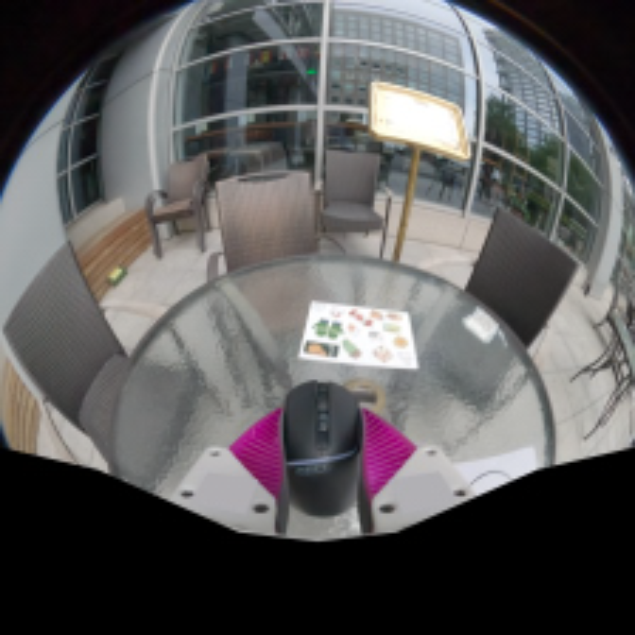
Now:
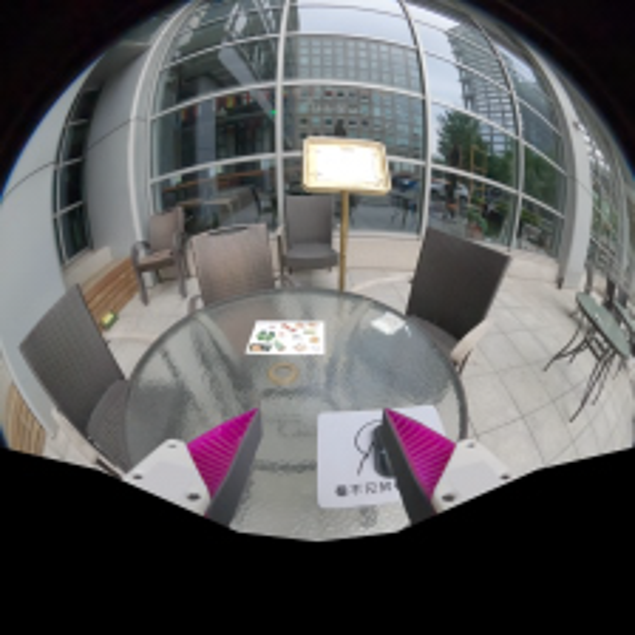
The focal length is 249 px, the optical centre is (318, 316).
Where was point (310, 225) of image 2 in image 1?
[350, 184]
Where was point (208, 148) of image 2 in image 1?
[238, 101]
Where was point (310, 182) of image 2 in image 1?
[379, 129]
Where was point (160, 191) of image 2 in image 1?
[182, 139]
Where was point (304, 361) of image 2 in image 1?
[391, 378]
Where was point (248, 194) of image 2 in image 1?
[279, 148]
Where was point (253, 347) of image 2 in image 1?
[310, 347]
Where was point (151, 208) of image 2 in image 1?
[172, 156]
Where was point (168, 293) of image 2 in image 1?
[185, 246]
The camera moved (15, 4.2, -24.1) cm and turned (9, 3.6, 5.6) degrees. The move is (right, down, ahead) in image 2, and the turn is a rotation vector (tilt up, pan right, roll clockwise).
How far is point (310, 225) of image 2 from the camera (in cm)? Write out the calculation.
Same point in image 1: (350, 184)
Lens distortion: too large to triangulate
Depth: about 254.8 cm
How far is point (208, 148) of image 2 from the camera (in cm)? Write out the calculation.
Same point in image 1: (238, 101)
Lens distortion: too large to triangulate
Depth: about 237.9 cm
